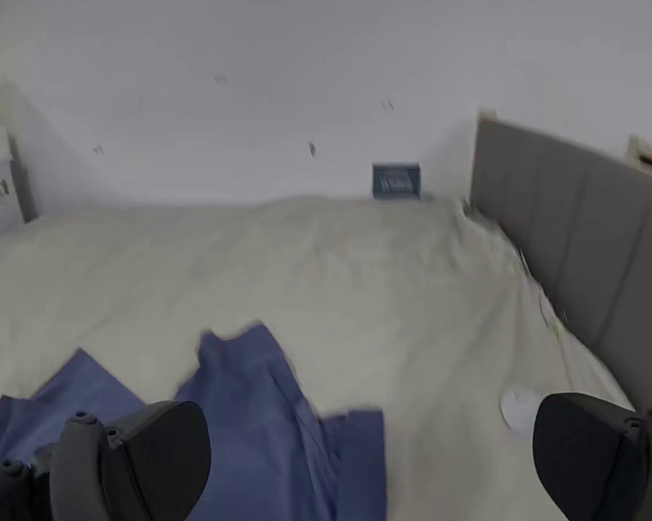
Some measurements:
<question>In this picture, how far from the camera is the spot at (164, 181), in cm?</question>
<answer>124.7 cm</answer>
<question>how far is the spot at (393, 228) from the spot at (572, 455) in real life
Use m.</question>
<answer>0.847 m</answer>
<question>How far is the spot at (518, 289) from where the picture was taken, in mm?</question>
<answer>555 mm</answer>
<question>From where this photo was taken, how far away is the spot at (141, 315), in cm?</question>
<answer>60.7 cm</answer>
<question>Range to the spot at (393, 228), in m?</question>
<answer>0.884 m</answer>
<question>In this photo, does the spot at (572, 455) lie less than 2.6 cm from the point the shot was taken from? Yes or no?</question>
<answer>No</answer>
